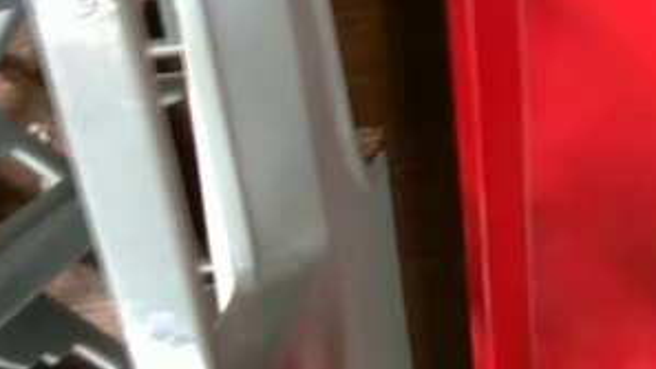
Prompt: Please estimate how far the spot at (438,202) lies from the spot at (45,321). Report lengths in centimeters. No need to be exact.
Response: 10

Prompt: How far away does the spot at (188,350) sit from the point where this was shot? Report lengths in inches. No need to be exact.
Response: 3

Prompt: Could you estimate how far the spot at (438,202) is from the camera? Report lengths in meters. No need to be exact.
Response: 0.18

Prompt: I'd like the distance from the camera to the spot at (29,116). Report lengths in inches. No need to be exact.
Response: 7

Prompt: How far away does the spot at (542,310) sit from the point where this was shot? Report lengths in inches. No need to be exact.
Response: 7

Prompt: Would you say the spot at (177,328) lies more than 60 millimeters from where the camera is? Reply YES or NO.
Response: YES.

